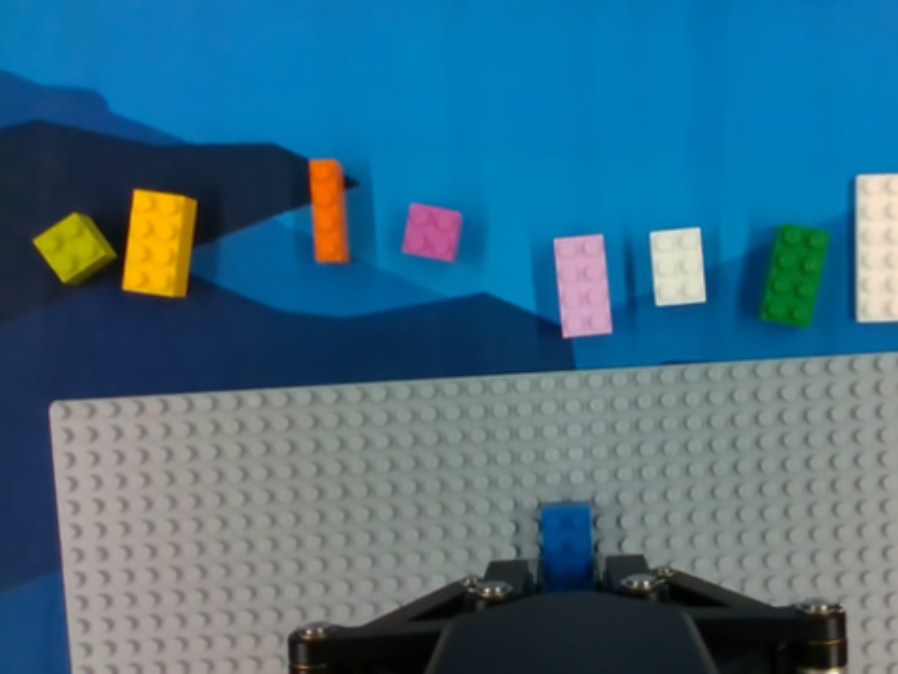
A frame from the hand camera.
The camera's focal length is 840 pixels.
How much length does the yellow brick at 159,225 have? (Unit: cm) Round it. 3 centimetres.
